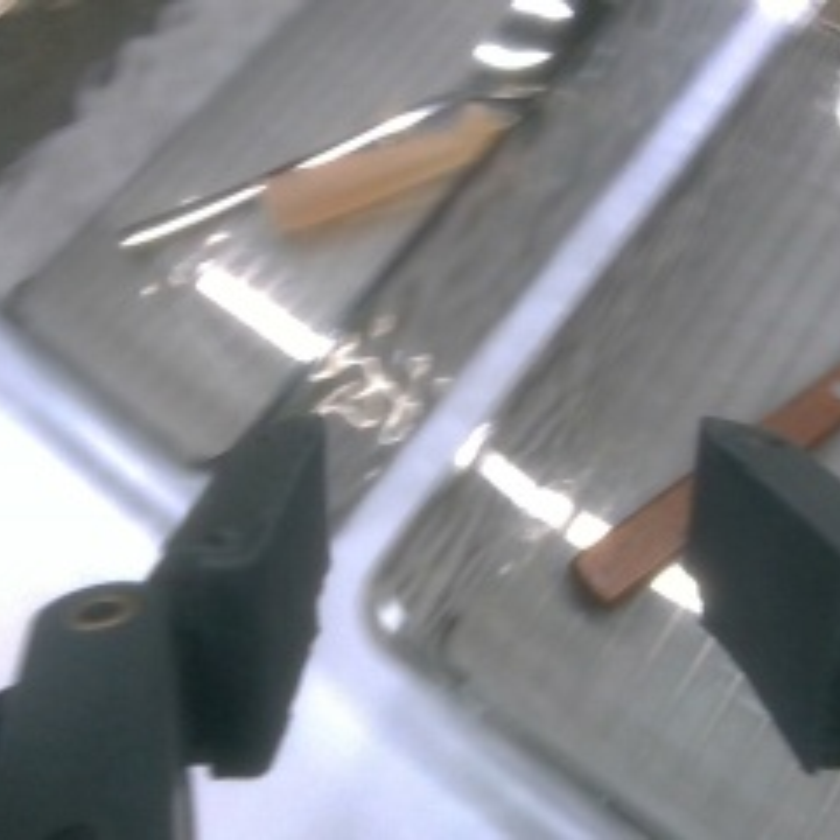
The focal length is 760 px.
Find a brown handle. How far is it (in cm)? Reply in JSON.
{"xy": [309, 197], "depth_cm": 24.6}
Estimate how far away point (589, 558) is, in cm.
20.1
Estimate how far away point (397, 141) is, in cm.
27.0
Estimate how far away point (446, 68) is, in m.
0.281
